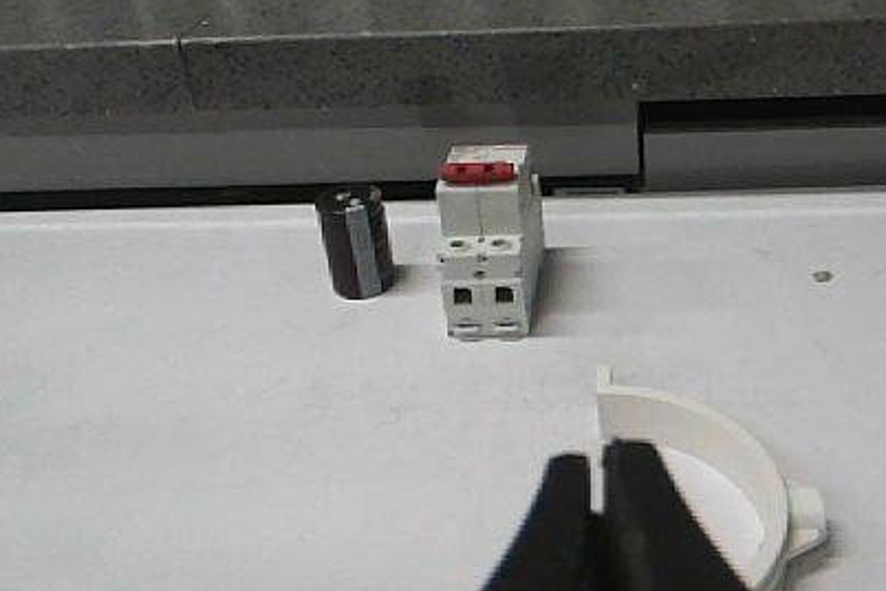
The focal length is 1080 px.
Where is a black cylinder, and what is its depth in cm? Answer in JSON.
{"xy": [349, 208], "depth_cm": 48.7}
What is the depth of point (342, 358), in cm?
46.3
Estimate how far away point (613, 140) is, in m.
0.576
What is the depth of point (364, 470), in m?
0.399
